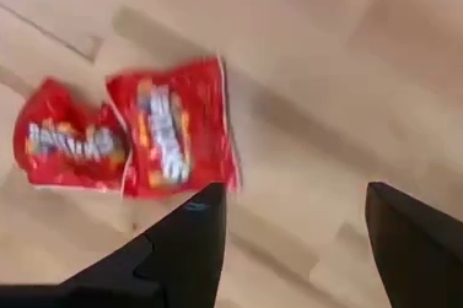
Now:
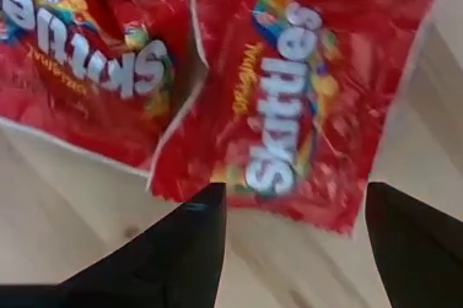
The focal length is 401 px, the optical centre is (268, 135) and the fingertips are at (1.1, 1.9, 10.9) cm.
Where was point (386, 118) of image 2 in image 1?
[221, 119]
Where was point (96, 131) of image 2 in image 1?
[96, 178]
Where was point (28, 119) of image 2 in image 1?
[71, 182]
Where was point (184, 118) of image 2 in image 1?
[131, 158]
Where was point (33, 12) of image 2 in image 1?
[51, 136]
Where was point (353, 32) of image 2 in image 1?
[181, 86]
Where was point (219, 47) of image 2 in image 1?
[130, 120]
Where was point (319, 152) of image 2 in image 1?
[193, 149]
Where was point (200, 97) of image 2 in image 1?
[133, 145]
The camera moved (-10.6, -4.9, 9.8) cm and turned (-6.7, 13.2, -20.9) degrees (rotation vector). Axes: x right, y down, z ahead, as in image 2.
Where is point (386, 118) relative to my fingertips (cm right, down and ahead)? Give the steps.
Match in image 1: (221, 119)
Lens distortion: small
Without the rotation = (221, 119) rotated by (6.7, -13.2, 20.9) degrees = (142, 36)
Shift in x = 142 − 386 = -244 px
Pixels from centre = 142 − 268 = -126 px
Depth = (focal length × move right − pixels from centre × move ahead) / shift = (401 × (-10.6) − (-126) × 9.8) / (-244) = (-4250.6 − (-1234.8)) / (-244) = -3015.8 / (-244) = 12.4 cm
Right of the camera = (x − centre x) × depth / focal length = (386 − 268) × 12.4 / 401 = 3.6 cm
Down from the camera = (y − centre y) × depth / focal length = (118 − 135) × 12.4 / 401 = -0.5 cm
From the fingertips = (right, down, depth) − fingertips = (3.6, -0.5, 12.4) − (1.1, 1.9, 10.9) = (2.5, -2.4, 1.5) cm
Is that point where the fingertips would close? no
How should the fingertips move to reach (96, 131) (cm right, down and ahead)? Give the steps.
Match in image 1: (96, 178)
Lens distortion: small
Without the rotation = (96, 178) rotated by (6.7, -13.2, 20.9) degrees = (-23, 43)
Shift in x = -23 − 96 = -119 px
Pixels from centre = -23 − 268 = -291 px
Depth = (focal length × move right − pixels from centre × move ahead) / shift = (401 × (-10.6) − (-291) × 9.8) / (-119) = (-4250.6 − (-2851.8)) / (-119) = -1398.8 / (-119) = 11.8 cm
Right of the camera = (x − centre x) × depth / focal length = (96 − 268) × 11.8 / 401 = -5.1 cm
Down from the camera = (y − centre y) × depth / focal length = (131 − 135) × 11.8 / 401 = -0.1 cm
From the fingertips = (right, down, depth) − fingertips = (-5.1, -0.1, 11.8) − (1.1, 1.9, 10.9) = (-6.2, -2.0, 0.9) cm
Is that point where the fingertips would close? no
